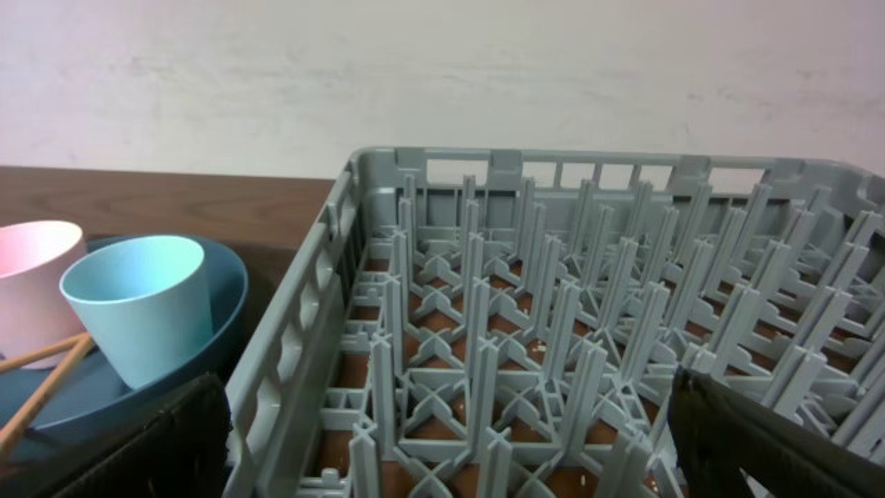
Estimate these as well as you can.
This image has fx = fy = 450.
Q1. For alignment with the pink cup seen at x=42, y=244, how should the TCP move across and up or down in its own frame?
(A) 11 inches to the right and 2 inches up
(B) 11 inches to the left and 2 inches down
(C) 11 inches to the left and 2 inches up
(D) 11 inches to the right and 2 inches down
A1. B

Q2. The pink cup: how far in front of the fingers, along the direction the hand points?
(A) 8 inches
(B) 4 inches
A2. A

